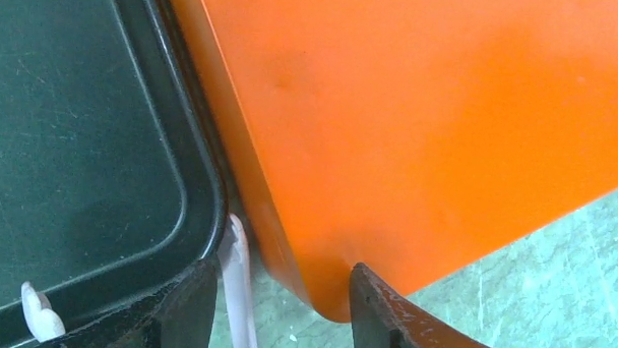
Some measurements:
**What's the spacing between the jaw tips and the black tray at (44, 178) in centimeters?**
10.8 centimetres

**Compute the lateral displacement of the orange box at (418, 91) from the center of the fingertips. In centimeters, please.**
4.8 centimetres to the right

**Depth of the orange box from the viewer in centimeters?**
15.5 centimetres

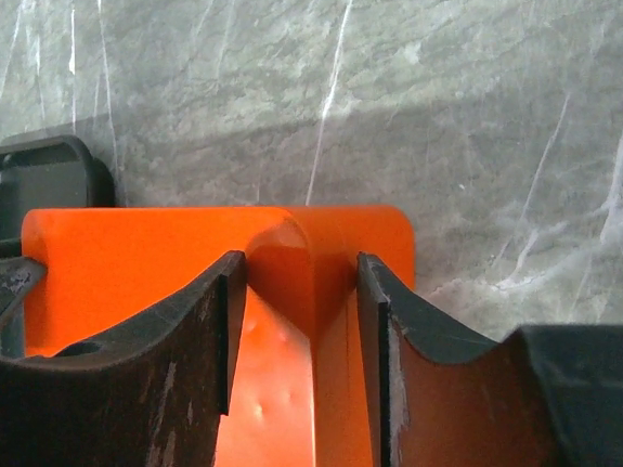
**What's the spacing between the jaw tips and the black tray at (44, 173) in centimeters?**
31.7 centimetres

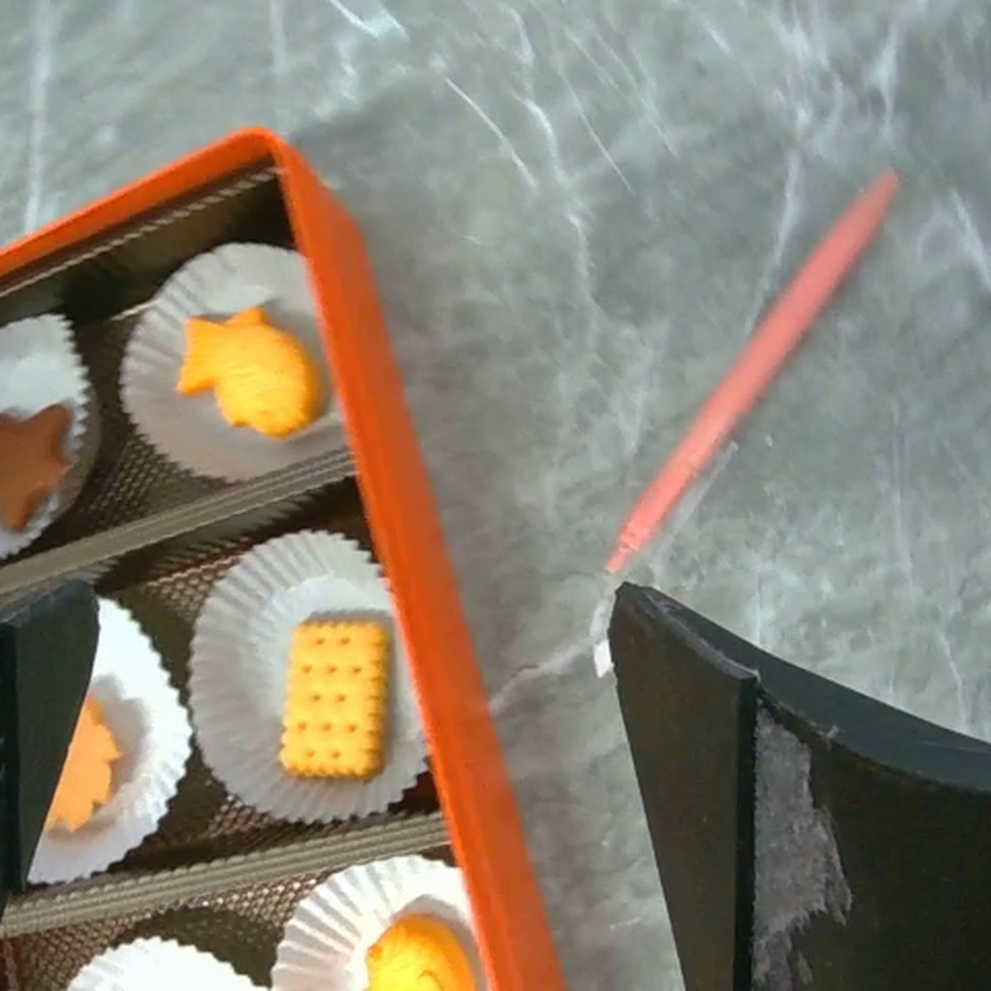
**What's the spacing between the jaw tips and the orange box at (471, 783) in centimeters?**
11.4 centimetres

